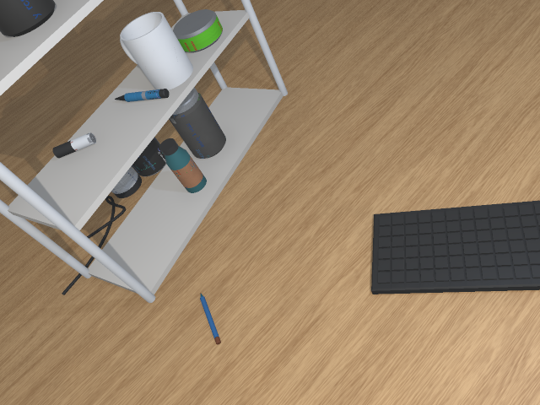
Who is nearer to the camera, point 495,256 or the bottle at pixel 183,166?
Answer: point 495,256
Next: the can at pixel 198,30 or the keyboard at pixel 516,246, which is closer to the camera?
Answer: keyboard
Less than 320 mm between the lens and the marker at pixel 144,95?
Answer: no
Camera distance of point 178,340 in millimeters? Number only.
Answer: 697
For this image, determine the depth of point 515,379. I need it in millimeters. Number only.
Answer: 502
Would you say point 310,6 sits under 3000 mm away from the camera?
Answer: yes
